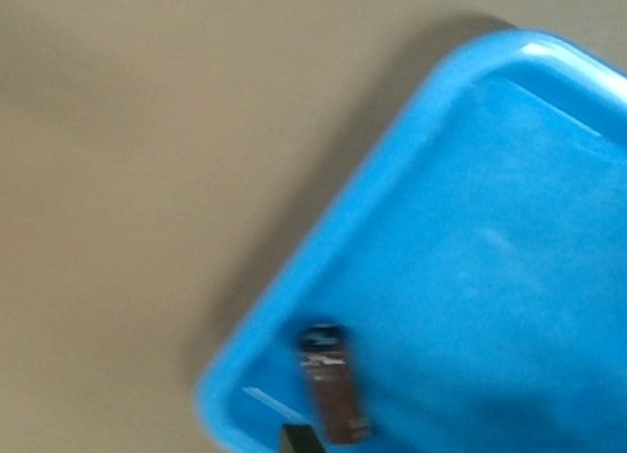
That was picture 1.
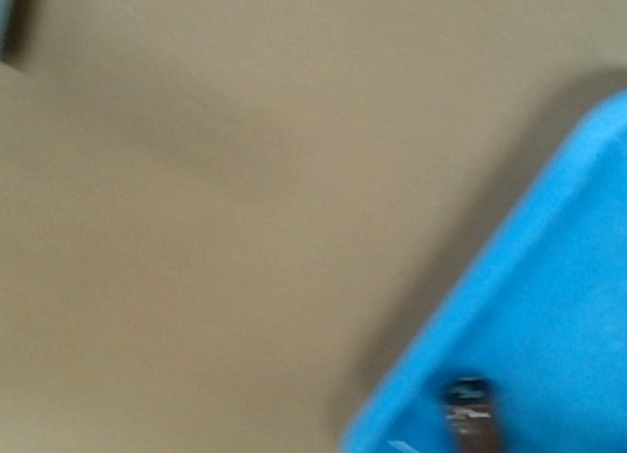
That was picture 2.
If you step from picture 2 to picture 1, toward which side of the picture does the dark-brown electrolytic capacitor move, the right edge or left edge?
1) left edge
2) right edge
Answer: 1)
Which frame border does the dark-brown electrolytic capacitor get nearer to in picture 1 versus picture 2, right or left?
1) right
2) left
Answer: 2)
